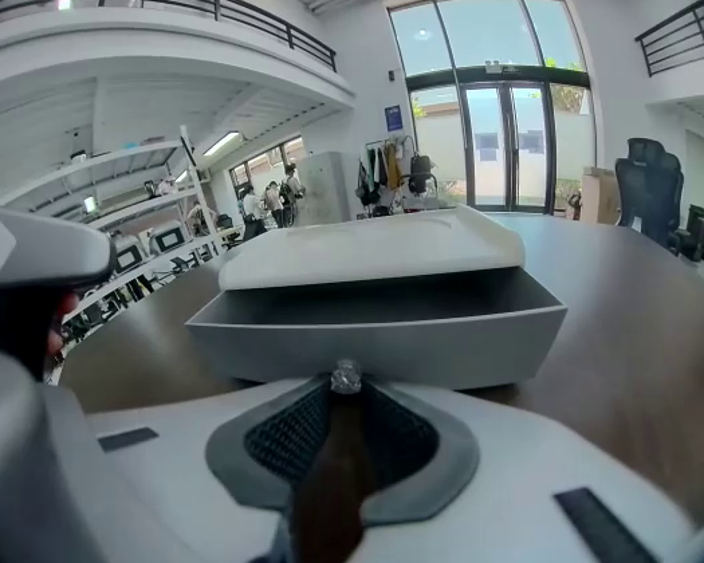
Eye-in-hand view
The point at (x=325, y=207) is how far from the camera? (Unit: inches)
170.3 inches.
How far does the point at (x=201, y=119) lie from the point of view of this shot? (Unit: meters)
2.392 meters.
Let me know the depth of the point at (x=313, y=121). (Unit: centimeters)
377.0 centimeters.
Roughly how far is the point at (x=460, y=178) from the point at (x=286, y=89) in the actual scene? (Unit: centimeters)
346.7 centimeters.
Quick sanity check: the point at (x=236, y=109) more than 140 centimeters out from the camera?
Yes.
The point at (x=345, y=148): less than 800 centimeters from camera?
Yes.
